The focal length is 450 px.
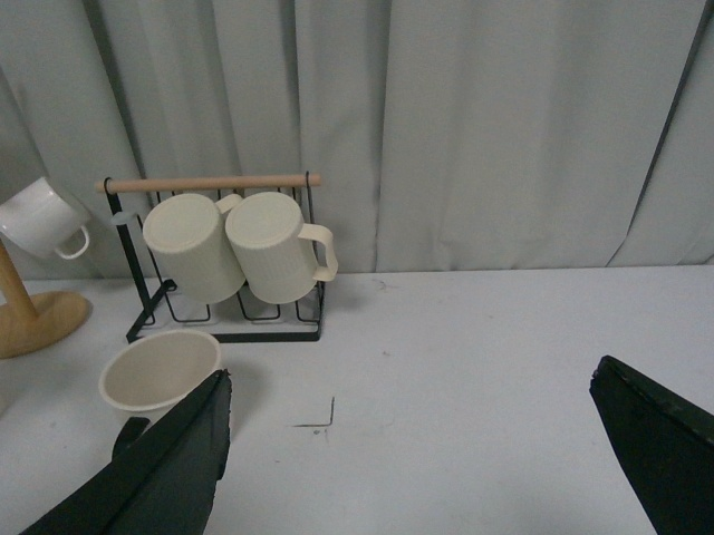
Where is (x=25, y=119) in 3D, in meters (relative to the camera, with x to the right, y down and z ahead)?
(-0.372, -0.172, 0.492)

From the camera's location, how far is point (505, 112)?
1.628 ft

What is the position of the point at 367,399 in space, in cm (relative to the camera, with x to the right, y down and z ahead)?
(1.0, 12.4, 43.5)

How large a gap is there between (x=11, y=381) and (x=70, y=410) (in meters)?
0.098

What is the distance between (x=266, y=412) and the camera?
0.423 meters

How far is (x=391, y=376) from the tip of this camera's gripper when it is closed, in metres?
0.372

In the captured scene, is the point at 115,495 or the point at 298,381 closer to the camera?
the point at 115,495

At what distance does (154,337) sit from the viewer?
15.33 inches

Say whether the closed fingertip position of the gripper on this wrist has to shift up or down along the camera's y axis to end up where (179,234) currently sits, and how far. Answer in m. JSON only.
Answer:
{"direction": "up", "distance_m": 0.059}

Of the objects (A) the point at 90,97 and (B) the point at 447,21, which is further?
(A) the point at 90,97

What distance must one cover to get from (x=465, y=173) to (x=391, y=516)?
0.382 metres

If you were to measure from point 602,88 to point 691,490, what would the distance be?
1.693ft

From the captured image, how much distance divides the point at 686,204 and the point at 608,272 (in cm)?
12.6

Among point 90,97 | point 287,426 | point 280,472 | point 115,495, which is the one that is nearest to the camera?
point 115,495

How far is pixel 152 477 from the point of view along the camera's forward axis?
0.072 m

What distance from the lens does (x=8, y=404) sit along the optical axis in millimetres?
443

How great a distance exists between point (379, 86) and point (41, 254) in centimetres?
42.4

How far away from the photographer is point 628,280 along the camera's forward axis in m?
0.609

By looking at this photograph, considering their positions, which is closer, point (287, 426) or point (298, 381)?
point (287, 426)

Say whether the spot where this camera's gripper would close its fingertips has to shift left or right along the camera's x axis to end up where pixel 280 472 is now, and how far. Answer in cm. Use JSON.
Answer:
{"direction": "left", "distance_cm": 7.2}

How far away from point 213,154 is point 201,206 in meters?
0.114

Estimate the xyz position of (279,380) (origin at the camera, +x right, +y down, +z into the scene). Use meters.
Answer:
(-0.081, 0.112, 0.461)

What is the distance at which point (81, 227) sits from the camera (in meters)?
0.526

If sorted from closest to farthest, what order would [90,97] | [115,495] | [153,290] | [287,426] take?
[115,495] → [287,426] → [90,97] → [153,290]

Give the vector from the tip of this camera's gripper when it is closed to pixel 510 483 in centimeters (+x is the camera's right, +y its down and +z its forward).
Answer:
(11.5, 14.7, 25.4)

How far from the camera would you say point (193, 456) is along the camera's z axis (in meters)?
0.084

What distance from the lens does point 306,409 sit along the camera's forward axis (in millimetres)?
426
